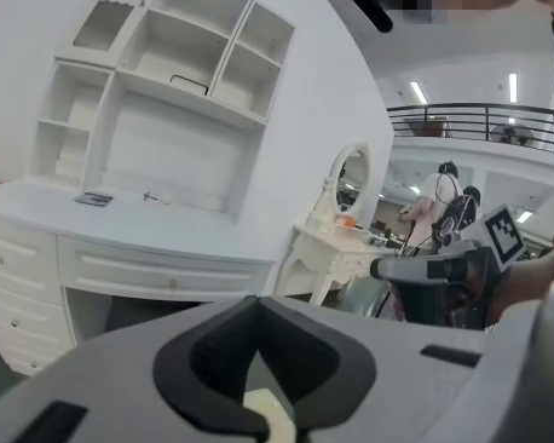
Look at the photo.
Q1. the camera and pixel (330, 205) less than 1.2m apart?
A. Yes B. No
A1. B.

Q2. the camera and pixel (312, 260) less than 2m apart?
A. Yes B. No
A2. A.

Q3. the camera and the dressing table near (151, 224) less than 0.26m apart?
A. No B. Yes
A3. A.

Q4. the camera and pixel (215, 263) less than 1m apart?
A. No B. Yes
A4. B.

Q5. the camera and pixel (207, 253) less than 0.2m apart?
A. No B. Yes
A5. A.

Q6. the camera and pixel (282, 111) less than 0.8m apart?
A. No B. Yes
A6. A.

